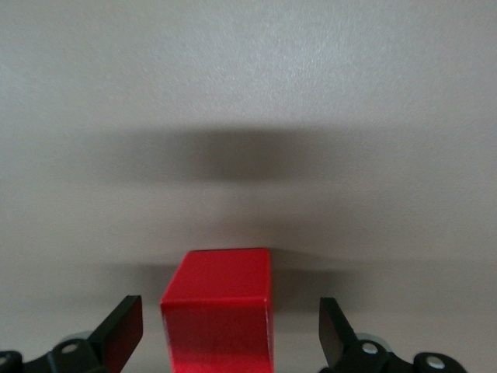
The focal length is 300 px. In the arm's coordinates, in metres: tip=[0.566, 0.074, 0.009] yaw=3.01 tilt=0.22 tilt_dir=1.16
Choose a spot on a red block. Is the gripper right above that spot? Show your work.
Red block: pixel (216, 302)
Going straight down, the gripper lands at: (232, 303)
Error right in the image ≈ -0.003 m
Error up in the image ≈ 0.022 m
Image right, in the arm's axes = (cos(yaw), sin(yaw)) = (cos(3.01), sin(3.01)) = (-0.991, 0.131)
Image up, in the arm's axes = (-sin(yaw), cos(yaw)) = (-0.131, -0.991)
Move = error right × image right + error up × image up = -0.003 × (-0.991, 0.131) + 0.022 × (-0.131, -0.991) = (0.000, -0.022) m
New position = tip + move = (0.566, 0.074) + (0.000, -0.022) = (0.566, 0.052) m
Distance to move = √(0.000² + (-0.022)²) = 0.022 m
Lined up (within 0.02 m)? 0.022 ≥ 0.02, so no
